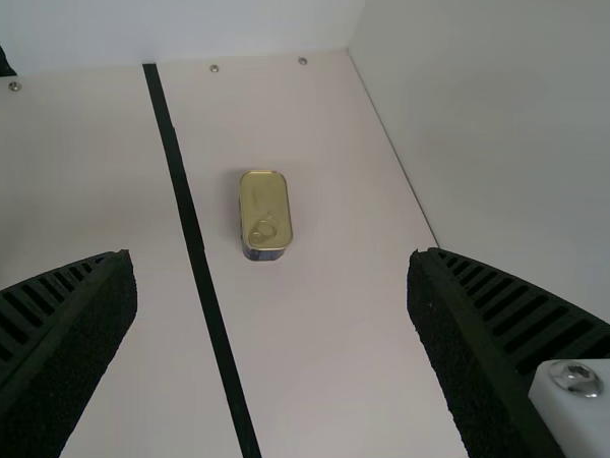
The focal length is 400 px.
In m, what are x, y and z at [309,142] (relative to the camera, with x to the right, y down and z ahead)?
(0.006, -0.122, 0.571)

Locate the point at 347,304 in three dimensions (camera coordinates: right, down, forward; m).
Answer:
(0.051, 0.092, 0.483)

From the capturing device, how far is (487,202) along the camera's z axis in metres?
0.46

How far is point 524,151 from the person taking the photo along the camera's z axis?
400 mm

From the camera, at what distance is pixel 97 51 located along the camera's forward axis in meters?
0.52

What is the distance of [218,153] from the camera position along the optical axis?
531 mm

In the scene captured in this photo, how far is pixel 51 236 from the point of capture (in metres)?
0.44

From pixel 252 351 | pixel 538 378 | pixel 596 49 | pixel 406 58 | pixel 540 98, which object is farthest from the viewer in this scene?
pixel 406 58

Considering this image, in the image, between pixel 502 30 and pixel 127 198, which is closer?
pixel 502 30

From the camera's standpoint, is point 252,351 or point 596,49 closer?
point 596,49

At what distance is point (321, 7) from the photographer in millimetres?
582

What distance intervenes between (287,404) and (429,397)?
16.7cm

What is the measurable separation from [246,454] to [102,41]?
1.718ft

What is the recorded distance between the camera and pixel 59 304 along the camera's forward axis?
0.09 meters

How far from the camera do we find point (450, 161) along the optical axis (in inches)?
19.66

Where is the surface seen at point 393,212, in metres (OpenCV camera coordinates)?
(0.123, -0.023, 0.555)

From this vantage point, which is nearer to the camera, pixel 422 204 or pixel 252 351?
pixel 252 351

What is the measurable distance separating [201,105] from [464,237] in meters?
0.39

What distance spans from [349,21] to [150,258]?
1.516ft

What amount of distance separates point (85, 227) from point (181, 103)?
0.21 metres

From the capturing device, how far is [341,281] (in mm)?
494

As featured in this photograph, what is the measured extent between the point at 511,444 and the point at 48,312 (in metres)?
0.09

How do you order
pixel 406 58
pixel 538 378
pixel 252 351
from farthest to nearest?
pixel 406 58 → pixel 252 351 → pixel 538 378
